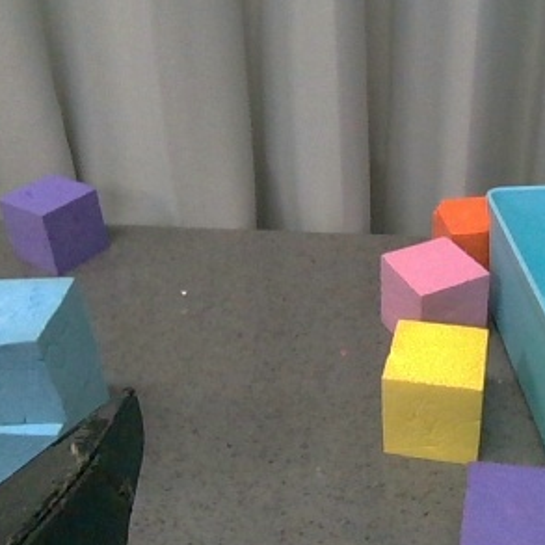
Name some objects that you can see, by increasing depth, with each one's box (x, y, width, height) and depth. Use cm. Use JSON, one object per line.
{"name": "yellow cube", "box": [381, 320, 106, 143], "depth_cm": 42.9}
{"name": "pink cube", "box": [379, 238, 110, 93], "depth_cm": 51.7}
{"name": "orange cube", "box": [432, 195, 57, 75], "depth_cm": 59.7}

